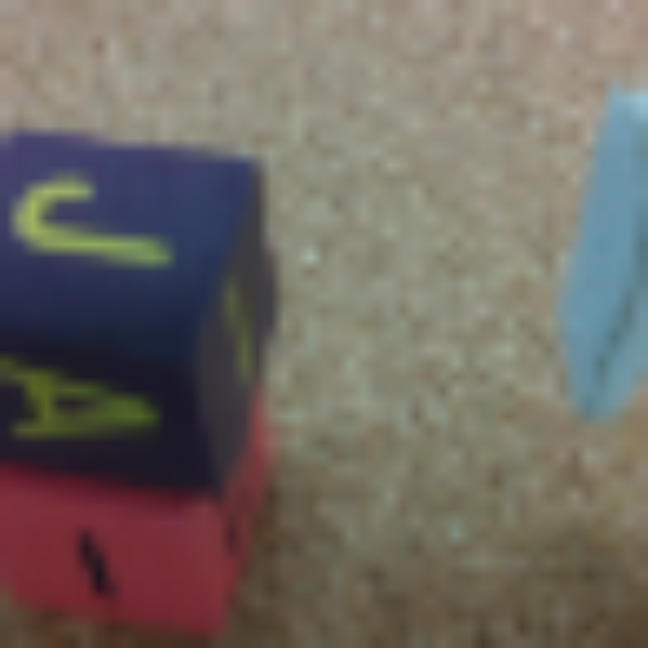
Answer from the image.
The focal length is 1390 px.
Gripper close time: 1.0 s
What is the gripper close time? 1.0 s
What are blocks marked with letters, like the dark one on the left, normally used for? Children's play and learning letters
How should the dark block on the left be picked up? Grip it by two opposite sides and lift it straight up, so the red block under it isn't knocked.
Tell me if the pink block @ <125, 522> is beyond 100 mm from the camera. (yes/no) yes
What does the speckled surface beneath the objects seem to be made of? Possibly carpet or speckled stone
